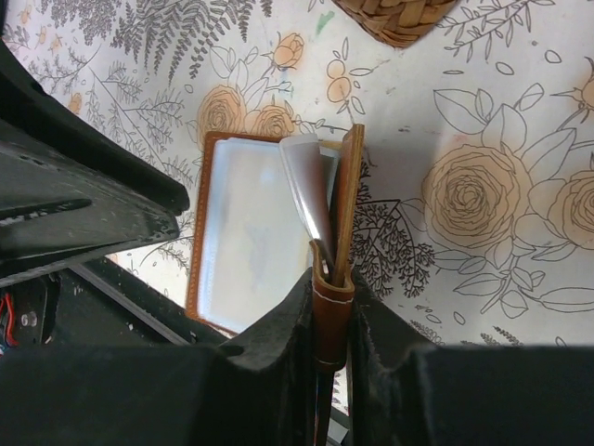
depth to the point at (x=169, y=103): 261mm
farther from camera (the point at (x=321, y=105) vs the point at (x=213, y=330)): the point at (x=213, y=330)
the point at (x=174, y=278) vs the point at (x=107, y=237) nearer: the point at (x=107, y=237)
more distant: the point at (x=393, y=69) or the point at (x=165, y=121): the point at (x=165, y=121)
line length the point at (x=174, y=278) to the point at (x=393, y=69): 176mm
